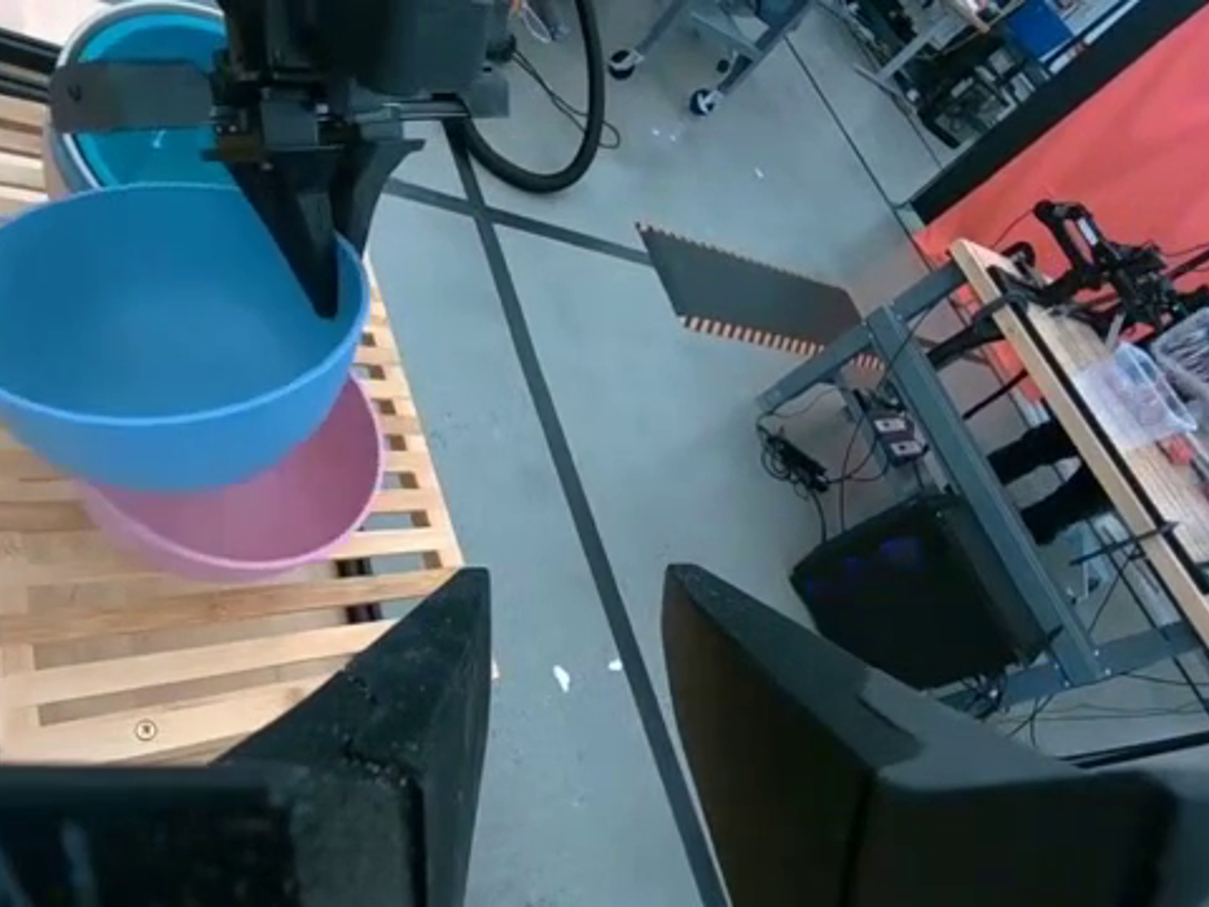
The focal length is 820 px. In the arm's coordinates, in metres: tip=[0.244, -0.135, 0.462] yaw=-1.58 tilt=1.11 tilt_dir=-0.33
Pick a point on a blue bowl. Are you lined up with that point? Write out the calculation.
Blue bowl: pixel (152, 341)
Going straight down, the gripper lands: below the image
Gap right in the image ≈ -0.055 m
Gap up in the image ≈ 0.217 m
Image right, in the arm's axes = (cos(yaw), sin(yaw)) = (cos(-1.58), sin(-1.58)) = (-0.009, -1.000)
Image up, in the arm's axes = (-sin(yaw), cos(yaw)) = (1.000, -0.009)
Move = gap right × image right + gap up × image up = -0.055 × (-0.009, -1.000) + 0.217 × (1.000, -0.009) = (0.217, 0.053) m
Target = tip + move = (0.244, -0.135) + (0.217, 0.053) = (0.461, -0.082) m
Length of the move = √(0.217² + 0.053²) = 0.223 m
Lined up (within 0.02 m)? 0.223 ≥ 0.02, so no
